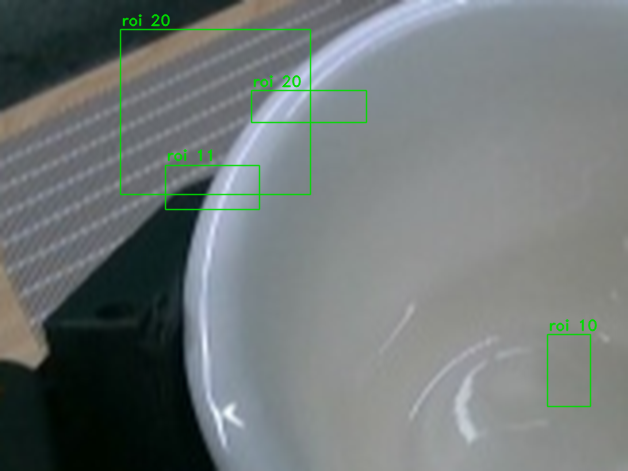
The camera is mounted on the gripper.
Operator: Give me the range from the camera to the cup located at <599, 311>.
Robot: 10.9 centimetres
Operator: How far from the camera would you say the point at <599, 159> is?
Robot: 9.8 centimetres
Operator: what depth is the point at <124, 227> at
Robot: 32.4 centimetres
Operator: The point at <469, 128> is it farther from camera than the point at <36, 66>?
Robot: no
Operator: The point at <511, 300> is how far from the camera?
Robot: 11.1 centimetres
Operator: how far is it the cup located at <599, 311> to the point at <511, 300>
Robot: 1.2 centimetres
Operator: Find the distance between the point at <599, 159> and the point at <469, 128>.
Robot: 1.7 centimetres
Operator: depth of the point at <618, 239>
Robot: 10.3 centimetres
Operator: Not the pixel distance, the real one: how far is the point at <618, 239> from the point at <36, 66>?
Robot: 146.9 centimetres
